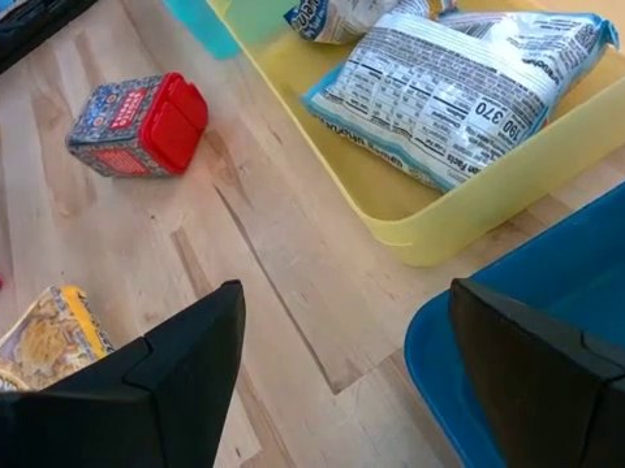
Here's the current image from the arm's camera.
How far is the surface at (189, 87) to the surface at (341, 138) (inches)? About 4.9 in
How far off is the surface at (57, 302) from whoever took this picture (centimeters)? About 25.4 cm
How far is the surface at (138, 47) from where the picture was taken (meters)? About 0.433 m
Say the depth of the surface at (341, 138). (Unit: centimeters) About 27.2 cm
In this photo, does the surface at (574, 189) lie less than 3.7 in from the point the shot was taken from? No
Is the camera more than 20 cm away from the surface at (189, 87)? Yes
